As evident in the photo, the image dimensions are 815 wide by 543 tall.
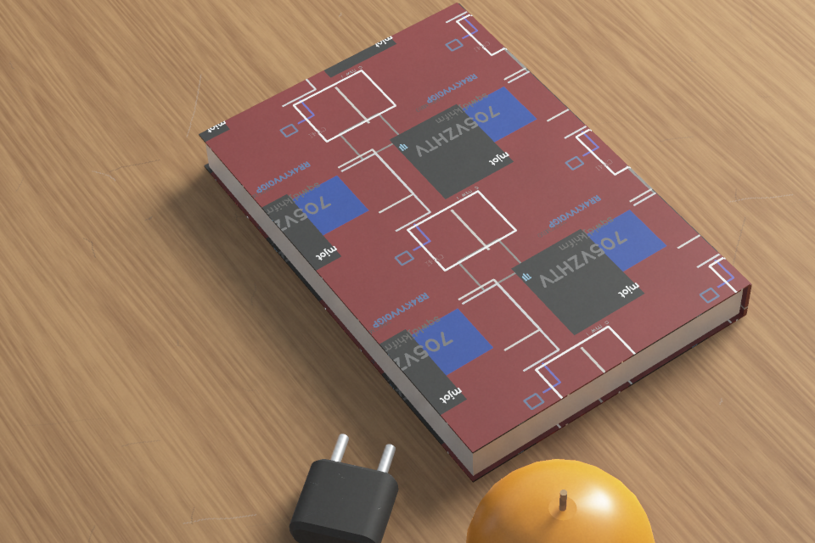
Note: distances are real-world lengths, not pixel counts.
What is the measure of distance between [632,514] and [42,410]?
24.9 cm

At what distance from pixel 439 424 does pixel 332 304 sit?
0.252 feet

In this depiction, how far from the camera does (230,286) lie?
815mm

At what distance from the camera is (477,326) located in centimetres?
77.1

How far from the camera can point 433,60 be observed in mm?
864

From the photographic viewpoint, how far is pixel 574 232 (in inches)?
31.49

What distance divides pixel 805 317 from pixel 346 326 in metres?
0.188

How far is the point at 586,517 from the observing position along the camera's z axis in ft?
2.192

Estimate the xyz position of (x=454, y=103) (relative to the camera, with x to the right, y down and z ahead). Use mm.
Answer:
(21, -73, 848)

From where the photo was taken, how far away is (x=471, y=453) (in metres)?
0.741

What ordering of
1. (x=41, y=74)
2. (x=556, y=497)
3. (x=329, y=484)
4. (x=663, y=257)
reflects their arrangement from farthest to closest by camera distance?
(x=41, y=74) → (x=663, y=257) → (x=329, y=484) → (x=556, y=497)

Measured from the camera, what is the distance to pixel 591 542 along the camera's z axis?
0.664m

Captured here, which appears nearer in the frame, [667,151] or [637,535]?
[637,535]

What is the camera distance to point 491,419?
74.3 centimetres

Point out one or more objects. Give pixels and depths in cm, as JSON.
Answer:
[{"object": "plug", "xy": [345, 500], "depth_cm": 73.0}]

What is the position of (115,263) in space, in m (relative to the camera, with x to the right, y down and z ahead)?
(-0.125, -0.003, 0.825)

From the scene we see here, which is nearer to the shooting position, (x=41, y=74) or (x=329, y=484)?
(x=329, y=484)
